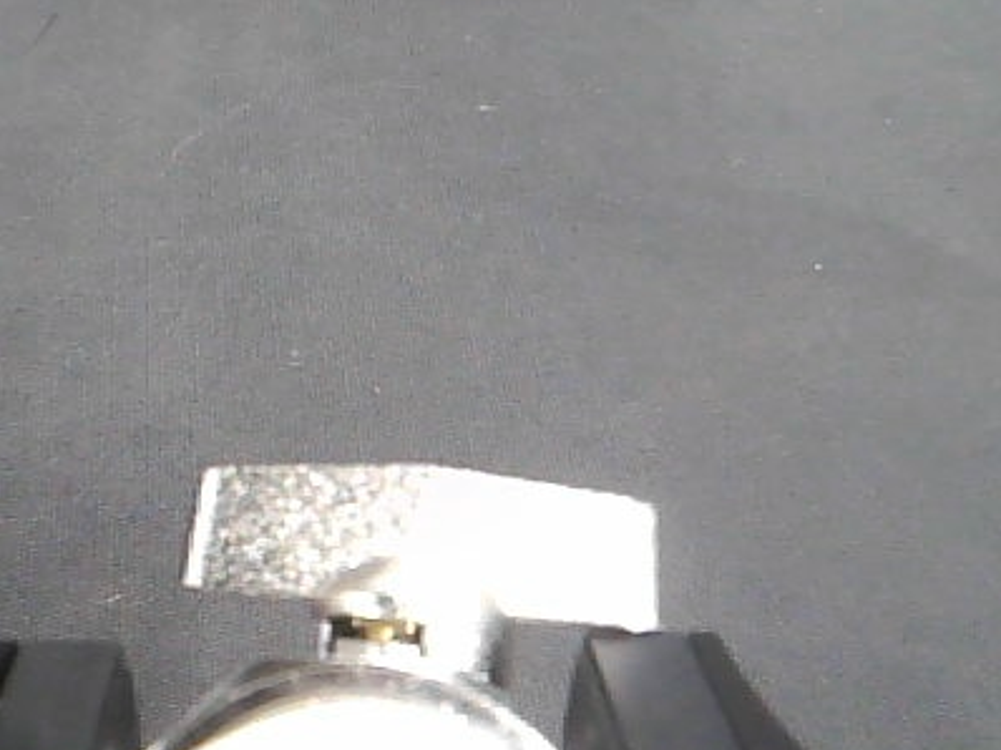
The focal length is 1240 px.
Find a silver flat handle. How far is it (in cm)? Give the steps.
Pixel: (423, 542)
Edge pixels: (195, 515), (655, 559)
Span in the image = √((655 − 195)² + (559 − 515)²) = 462 px
True span ≈ 5.0 cm
Distance = focal length × true span / span in the image = 1240 × 5.0 / 462 = 13.4 cm
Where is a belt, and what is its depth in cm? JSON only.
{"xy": [436, 139], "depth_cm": 60.6}
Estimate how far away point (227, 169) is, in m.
0.59
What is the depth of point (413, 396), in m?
0.51
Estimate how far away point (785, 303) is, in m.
0.54
